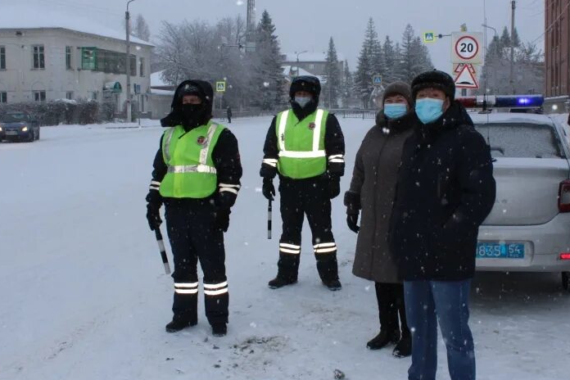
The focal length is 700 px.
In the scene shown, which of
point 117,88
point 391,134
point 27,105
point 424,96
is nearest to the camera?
point 424,96

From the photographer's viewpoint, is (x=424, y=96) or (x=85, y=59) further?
(x=85, y=59)

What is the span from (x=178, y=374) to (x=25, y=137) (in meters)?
29.2

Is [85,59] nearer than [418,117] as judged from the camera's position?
No

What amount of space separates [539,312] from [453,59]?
396 inches

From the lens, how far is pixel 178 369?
4.64m

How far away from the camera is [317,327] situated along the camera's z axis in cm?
546

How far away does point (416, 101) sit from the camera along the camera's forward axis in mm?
3632

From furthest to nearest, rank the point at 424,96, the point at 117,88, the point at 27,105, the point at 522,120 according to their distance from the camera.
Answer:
the point at 117,88, the point at 27,105, the point at 522,120, the point at 424,96

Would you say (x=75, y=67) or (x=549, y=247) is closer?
(x=549, y=247)

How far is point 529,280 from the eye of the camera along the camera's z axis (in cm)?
688

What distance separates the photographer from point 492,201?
3413 mm

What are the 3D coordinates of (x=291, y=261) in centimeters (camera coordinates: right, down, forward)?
(7, 67, 657)

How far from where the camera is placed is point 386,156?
4638mm

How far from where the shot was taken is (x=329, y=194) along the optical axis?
637 cm

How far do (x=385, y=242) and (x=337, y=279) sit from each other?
6.79ft

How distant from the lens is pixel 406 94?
467cm

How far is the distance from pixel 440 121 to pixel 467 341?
1.13 m

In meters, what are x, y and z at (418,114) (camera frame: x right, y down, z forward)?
(0.70, -0.40, 3.61)

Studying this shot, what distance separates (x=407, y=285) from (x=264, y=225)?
6.29m

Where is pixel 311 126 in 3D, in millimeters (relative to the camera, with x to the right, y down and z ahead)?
(242, -576, 6309)

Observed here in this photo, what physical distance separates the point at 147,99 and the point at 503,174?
68.8 meters

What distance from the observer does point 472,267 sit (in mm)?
3499
